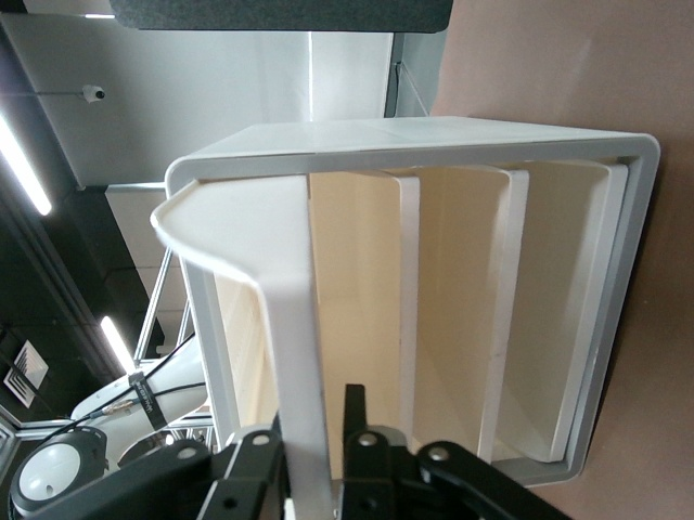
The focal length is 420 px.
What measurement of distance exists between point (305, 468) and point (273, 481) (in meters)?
0.018

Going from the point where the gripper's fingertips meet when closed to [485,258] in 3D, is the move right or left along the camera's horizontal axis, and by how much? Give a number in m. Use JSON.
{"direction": "right", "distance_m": 0.107}

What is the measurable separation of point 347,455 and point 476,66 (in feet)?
1.783

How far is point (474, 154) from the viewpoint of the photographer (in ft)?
0.791

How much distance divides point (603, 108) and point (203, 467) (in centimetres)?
34.8

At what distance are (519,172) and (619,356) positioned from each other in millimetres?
163

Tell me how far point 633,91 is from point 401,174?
0.577 ft

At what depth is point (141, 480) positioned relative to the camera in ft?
0.331

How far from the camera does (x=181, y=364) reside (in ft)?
1.619

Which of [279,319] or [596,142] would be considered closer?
[279,319]

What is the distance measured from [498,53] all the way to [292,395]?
0.487 metres

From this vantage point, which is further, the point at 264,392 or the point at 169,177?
the point at 264,392

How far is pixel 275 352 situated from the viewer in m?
0.111

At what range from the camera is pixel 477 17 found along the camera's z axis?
0.525 metres

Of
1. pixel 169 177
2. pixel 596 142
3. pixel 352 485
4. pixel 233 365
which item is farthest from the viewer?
pixel 233 365

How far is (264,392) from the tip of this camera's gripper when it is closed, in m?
0.203

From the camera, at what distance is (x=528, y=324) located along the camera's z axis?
0.344 meters

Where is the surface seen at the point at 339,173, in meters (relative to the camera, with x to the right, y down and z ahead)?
(-0.006, -0.051, 0.237)

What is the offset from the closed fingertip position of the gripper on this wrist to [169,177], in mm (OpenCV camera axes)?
(-87, -109, 61)

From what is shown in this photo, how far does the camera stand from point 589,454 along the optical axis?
13.39 inches

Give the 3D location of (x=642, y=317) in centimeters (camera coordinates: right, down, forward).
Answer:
(19.7, 3.6, 28.2)

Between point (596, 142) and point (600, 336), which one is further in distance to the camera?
point (600, 336)

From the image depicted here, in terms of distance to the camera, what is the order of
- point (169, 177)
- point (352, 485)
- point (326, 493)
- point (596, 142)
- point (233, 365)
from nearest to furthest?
point (352, 485)
point (326, 493)
point (169, 177)
point (596, 142)
point (233, 365)

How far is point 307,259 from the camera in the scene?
0.116 m

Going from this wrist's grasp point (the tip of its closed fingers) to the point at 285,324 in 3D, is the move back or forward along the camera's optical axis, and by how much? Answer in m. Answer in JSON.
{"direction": "back", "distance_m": 0.056}

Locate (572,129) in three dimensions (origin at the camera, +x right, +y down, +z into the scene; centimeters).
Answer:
(15.7, -9.6, 29.5)

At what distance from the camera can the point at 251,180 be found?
0.231m
